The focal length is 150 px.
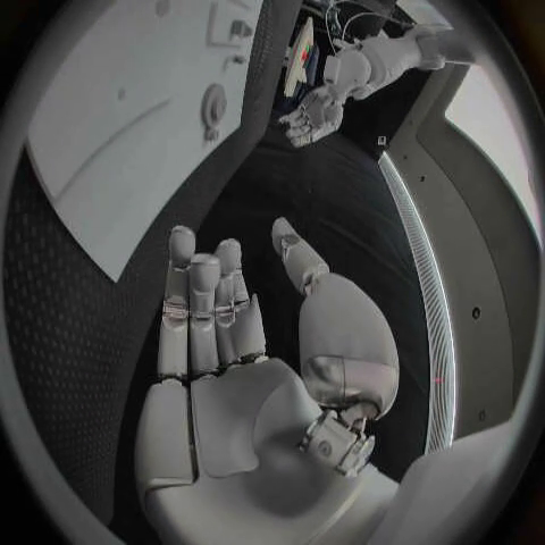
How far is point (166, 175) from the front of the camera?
0.536 feet

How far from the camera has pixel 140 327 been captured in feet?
0.680

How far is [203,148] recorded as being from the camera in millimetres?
223

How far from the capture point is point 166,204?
0.195 m

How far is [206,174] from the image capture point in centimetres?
28.2

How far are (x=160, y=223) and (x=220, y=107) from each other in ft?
0.590

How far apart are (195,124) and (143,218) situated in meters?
0.134

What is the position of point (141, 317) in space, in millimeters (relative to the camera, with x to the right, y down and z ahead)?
(-222, 64, 207)

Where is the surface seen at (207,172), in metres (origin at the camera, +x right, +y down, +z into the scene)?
(-0.130, -0.170, 0.283)

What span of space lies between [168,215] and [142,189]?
0.082 meters

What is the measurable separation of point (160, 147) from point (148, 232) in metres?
0.096

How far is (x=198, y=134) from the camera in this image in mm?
189

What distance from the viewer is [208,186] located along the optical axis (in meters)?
0.313

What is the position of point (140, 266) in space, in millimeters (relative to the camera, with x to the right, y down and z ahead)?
(-188, -6, 177)

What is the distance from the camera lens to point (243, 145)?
1.397 ft

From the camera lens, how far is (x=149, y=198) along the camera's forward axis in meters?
0.148
